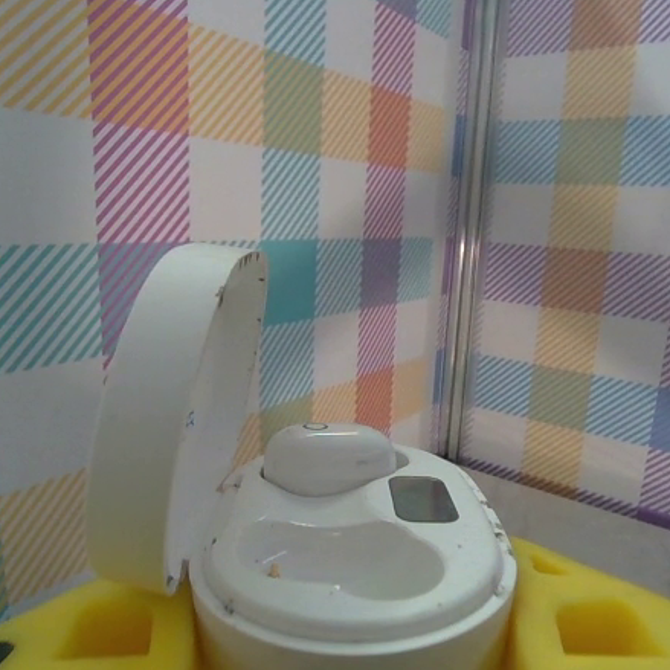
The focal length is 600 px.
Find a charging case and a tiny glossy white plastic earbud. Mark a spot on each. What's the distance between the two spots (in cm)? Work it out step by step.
Charging case: pixel (360, 600), depth ≈ 6.0 cm
Tiny glossy white plastic earbud: pixel (313, 460), depth ≈ 8.6 cm
Gap across the image ≈ 1.1 cm
Depth gap = 8.6 - 6.0 = 2.6 cm
Total distance = sqrt(gap across the image^2 + depth gap^2) = sqrt(1.1^2 + 2.6^2) = 2.8 cm
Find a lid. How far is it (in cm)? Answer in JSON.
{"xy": [177, 388], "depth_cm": 5.3}
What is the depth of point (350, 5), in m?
0.64
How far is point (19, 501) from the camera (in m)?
0.43
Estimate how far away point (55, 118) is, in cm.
41.4
